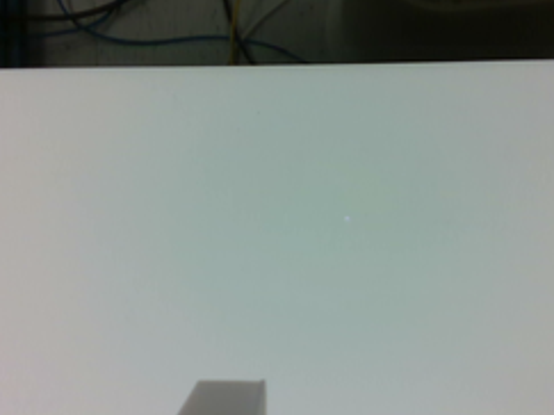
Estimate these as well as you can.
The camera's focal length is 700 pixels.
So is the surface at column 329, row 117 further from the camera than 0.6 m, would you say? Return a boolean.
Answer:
False
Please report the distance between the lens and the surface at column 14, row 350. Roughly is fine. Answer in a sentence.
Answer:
The surface at column 14, row 350 is at a depth of 0.44 m.
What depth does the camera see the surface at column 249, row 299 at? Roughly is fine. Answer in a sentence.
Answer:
From the lens, the surface at column 249, row 299 is about 0.44 m away.
